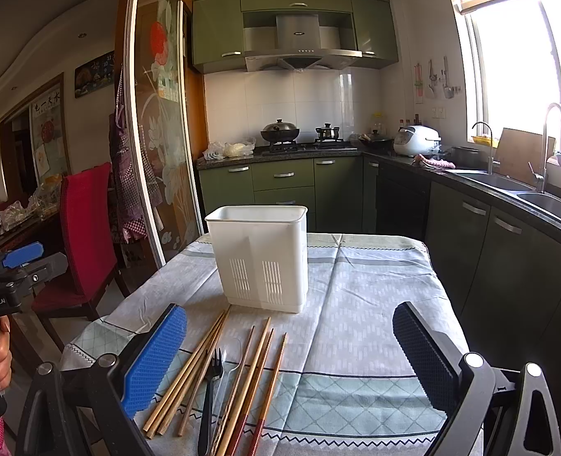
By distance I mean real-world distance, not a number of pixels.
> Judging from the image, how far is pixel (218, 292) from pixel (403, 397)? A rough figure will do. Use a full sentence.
Going straight from pixel (218, 292) to pixel (403, 397) covers 0.4 meters.
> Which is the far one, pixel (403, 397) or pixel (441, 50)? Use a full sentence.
Seen from the camera, of pixel (403, 397) and pixel (441, 50) the further one is pixel (441, 50).
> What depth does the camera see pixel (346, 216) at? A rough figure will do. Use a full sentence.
The z-distance from the camera to pixel (346, 216) is 2.0 meters.
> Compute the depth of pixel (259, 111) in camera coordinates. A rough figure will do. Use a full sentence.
Pixel (259, 111) sits 2.2 meters from the camera.
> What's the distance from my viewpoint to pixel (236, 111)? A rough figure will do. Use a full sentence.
The distance from the camera to pixel (236, 111) is 2.2 meters.
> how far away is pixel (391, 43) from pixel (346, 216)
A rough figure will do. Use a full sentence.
Between pixel (346, 216) and pixel (391, 43), the distance is 1.7 meters.
